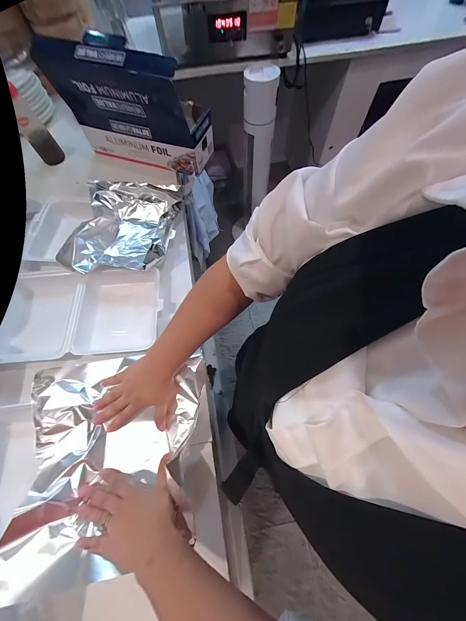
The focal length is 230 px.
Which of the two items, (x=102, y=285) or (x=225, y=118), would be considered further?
(x=225, y=118)

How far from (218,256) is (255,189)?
47.9 cm

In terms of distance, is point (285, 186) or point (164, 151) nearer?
point (285, 186)

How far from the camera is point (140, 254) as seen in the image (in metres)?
0.536

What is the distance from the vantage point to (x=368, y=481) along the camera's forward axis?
0.141 metres

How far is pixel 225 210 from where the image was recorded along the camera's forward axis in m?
1.579

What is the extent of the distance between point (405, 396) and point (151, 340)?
1.431ft

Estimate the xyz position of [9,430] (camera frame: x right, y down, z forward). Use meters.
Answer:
(-0.378, 0.203, 0.392)

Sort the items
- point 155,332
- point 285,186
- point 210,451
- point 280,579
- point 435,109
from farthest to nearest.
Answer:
point 280,579, point 155,332, point 210,451, point 285,186, point 435,109

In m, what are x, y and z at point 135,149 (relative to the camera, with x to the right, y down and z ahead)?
(-0.258, -0.426, 0.613)

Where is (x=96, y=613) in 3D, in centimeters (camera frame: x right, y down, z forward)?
(-19.1, 42.3, 32.5)

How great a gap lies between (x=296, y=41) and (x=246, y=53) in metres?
0.223

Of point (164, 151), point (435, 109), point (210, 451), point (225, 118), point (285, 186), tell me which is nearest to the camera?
point (435, 109)

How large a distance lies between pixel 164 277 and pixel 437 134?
48.6cm

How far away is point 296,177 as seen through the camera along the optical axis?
0.691ft

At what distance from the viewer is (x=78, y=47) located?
0.451 m

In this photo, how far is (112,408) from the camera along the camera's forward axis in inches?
15.01

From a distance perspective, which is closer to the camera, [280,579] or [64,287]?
[64,287]

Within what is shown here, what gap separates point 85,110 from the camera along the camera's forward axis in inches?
22.21

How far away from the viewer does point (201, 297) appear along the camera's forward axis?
30.7cm

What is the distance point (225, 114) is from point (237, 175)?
47.6 cm

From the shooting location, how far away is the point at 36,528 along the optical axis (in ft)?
1.002

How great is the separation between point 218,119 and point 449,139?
1325 mm
